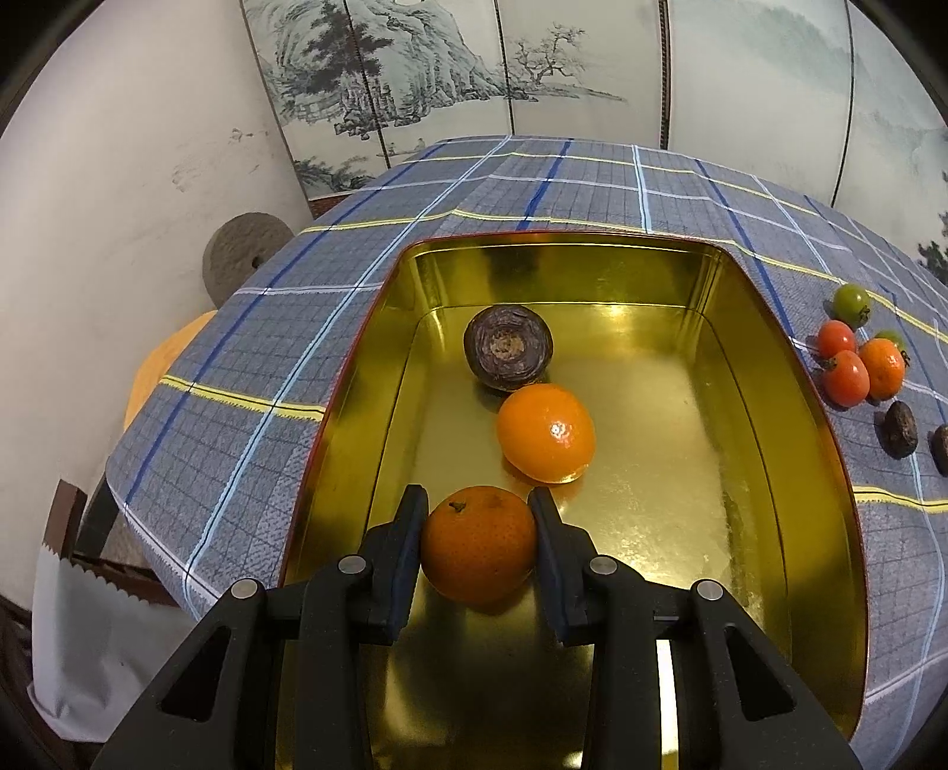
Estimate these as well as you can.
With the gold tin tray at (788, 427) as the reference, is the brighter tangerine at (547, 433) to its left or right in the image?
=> left
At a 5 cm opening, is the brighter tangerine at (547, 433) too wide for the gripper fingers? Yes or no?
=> no
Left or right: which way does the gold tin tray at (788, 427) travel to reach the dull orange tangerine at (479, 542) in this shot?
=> left
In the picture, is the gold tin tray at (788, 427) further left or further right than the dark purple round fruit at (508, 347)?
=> right
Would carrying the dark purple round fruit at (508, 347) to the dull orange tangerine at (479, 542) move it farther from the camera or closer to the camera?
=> closer
